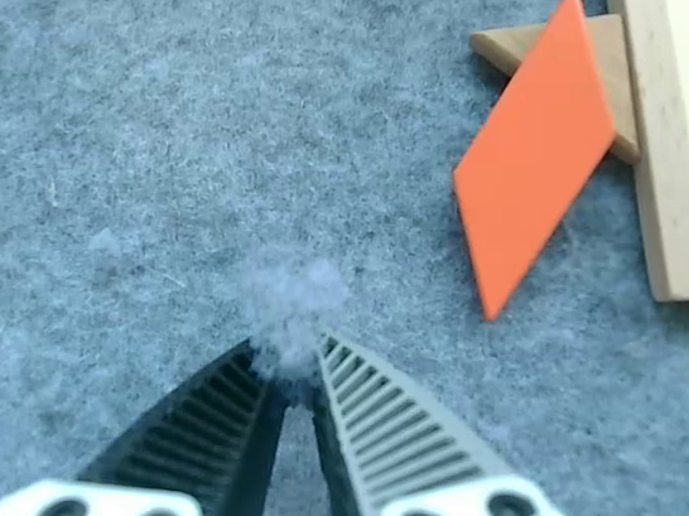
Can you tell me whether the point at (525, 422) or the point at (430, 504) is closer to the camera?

the point at (430, 504)

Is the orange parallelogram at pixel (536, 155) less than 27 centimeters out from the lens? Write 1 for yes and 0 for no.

1

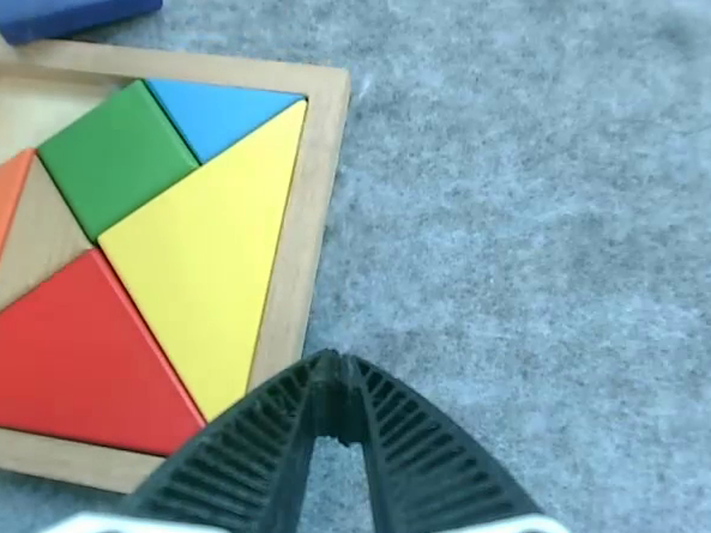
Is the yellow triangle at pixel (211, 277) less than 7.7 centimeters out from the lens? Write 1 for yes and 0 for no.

0

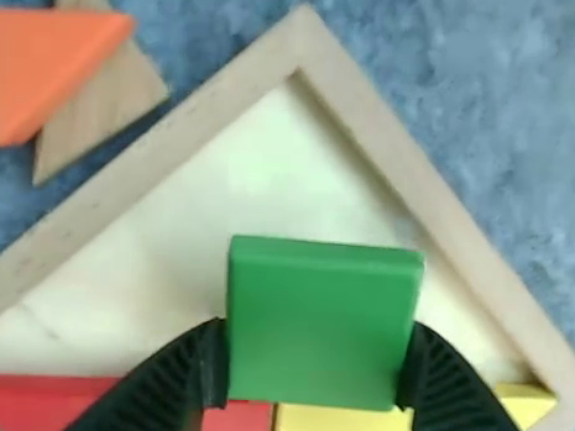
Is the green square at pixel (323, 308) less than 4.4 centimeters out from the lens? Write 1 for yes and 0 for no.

0

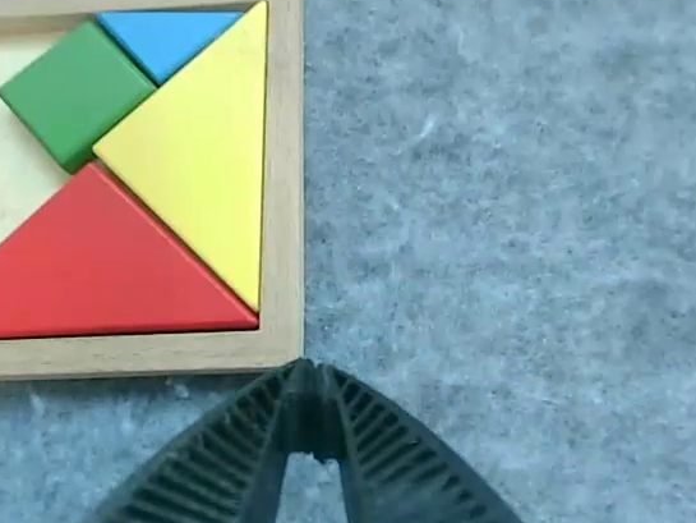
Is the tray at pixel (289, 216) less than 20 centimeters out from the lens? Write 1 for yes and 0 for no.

1

